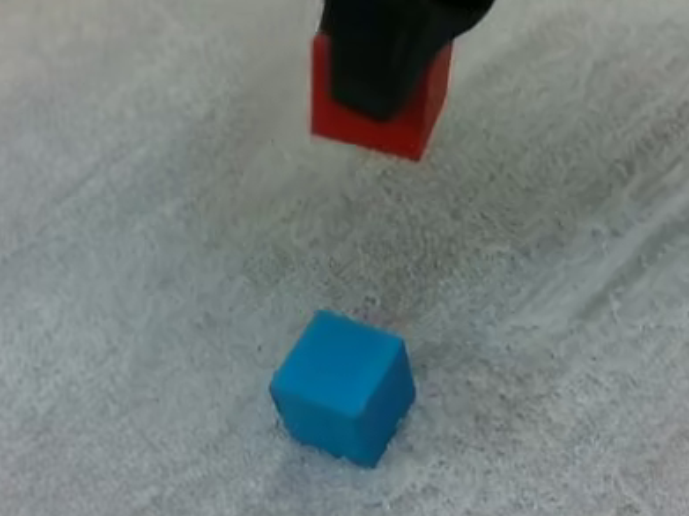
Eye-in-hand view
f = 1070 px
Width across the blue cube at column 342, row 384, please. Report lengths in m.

About 0.055 m.

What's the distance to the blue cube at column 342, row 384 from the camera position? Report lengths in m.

About 0.408 m.

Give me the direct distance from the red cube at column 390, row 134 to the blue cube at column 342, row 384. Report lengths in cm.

About 10.4 cm.

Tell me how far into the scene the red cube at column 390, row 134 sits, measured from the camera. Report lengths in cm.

About 35.6 cm.

